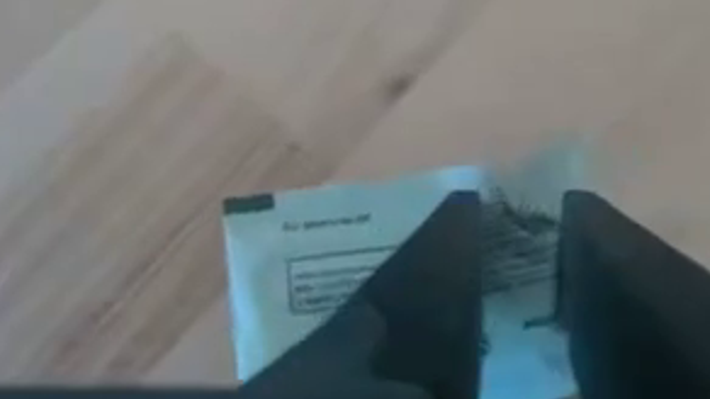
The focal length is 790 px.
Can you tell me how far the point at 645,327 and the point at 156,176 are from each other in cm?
7.1

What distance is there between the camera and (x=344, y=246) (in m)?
0.107

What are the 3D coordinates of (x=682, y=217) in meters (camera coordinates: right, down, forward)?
(0.045, 0.003, 0.105)

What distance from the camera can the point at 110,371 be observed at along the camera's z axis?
0.109m

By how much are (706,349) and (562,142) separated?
5.0 cm

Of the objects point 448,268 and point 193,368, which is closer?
point 448,268

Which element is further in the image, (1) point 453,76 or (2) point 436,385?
(1) point 453,76

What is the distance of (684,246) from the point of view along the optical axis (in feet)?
0.343

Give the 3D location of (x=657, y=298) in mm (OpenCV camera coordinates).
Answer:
(28, 9, 73)

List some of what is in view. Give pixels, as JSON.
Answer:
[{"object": "Stevia packet", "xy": [353, 271]}]

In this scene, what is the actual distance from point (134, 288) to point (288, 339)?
22mm

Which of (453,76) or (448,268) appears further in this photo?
(453,76)

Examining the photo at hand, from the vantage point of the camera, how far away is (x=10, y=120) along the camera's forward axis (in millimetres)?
118

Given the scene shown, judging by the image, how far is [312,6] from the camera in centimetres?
11.8

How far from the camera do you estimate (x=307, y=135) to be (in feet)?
0.372

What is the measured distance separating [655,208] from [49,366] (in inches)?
3.26

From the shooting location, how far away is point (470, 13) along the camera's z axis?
11.5 centimetres

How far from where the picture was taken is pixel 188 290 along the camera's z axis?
110mm
